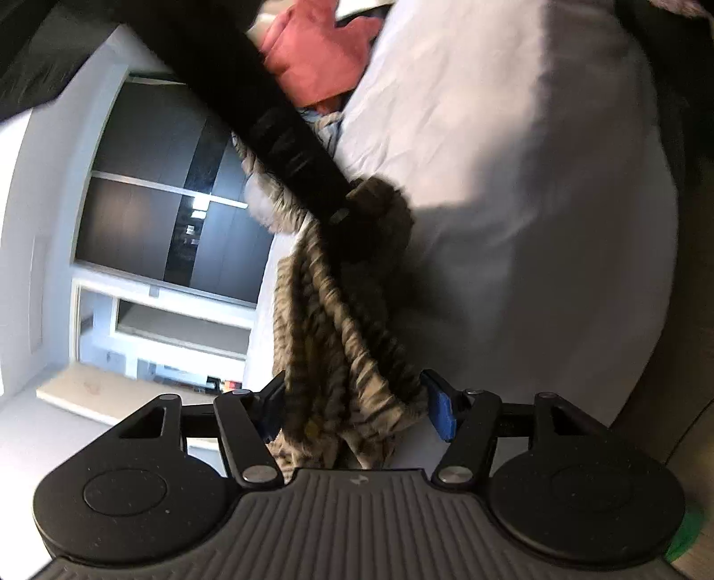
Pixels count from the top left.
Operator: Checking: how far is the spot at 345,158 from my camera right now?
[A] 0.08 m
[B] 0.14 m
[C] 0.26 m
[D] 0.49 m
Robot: D
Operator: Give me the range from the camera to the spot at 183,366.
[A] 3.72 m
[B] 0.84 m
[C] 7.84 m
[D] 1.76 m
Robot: A
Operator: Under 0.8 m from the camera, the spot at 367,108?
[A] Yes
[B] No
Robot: A
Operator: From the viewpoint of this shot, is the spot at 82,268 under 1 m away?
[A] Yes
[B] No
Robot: B
